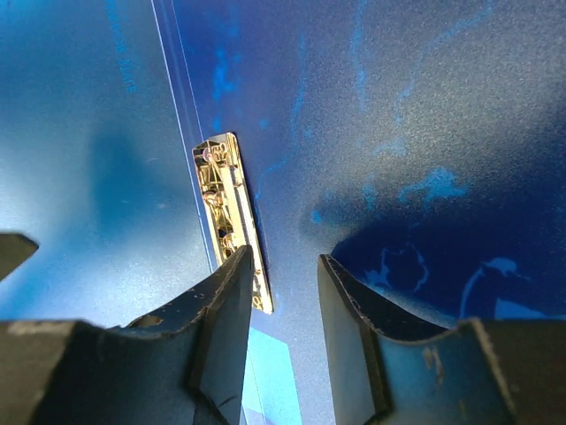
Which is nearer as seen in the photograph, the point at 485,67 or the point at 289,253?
the point at 485,67

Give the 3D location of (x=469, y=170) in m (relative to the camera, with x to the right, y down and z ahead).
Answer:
(0.053, -0.013, 0.100)

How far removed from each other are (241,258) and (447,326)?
7.6 cm

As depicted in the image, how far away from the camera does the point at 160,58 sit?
0.20 metres

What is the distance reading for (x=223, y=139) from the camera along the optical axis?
18.0 centimetres

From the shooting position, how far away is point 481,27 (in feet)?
0.29

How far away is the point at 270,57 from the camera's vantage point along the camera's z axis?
143 mm

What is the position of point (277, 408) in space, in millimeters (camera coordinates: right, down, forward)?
(-6, 124, 222)

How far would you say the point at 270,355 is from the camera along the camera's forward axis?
208 mm

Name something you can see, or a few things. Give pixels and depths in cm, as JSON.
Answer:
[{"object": "clip", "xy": [232, 212], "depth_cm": 18.7}]

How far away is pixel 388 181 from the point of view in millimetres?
120

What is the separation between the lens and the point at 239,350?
0.12m

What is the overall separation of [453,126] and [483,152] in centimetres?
1.1

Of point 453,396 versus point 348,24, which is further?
point 348,24

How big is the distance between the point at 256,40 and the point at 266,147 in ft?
0.15

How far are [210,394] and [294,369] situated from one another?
129mm

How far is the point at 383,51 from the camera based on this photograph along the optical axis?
0.355 ft
